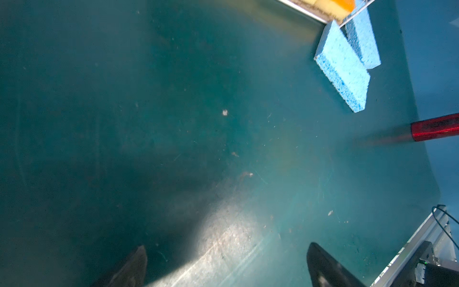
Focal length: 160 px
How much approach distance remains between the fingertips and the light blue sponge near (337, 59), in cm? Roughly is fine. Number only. 21
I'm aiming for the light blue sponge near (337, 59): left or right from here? right
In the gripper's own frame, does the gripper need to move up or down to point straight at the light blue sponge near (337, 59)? up
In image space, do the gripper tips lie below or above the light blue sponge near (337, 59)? below
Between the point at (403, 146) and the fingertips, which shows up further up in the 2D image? the point at (403, 146)
